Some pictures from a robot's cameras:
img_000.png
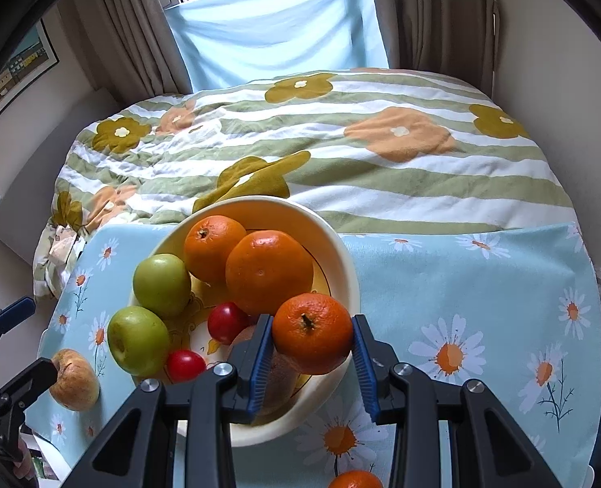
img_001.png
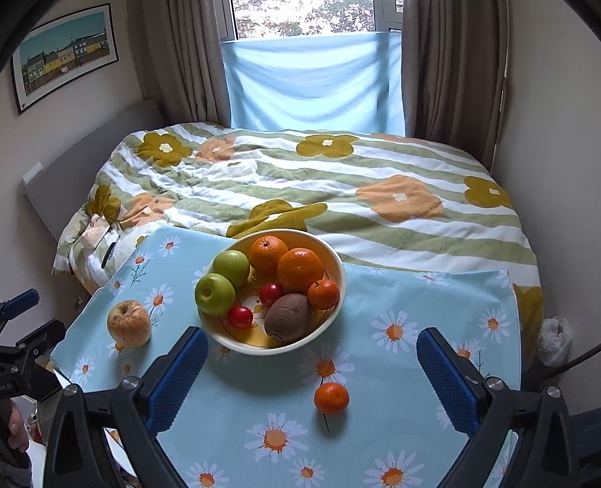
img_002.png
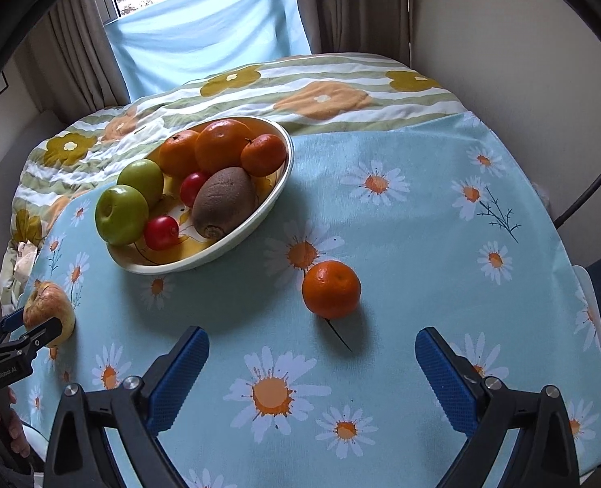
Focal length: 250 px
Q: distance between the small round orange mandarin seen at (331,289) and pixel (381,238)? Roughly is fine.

About 7 centimeters

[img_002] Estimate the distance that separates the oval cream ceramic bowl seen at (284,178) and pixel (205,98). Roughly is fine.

About 87 centimeters

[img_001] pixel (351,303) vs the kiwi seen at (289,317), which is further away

Pixel (351,303)

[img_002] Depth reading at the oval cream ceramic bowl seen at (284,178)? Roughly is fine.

About 18 centimeters

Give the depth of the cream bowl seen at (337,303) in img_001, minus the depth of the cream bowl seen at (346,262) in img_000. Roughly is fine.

12 centimeters

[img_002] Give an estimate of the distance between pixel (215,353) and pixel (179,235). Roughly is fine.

About 11 centimeters

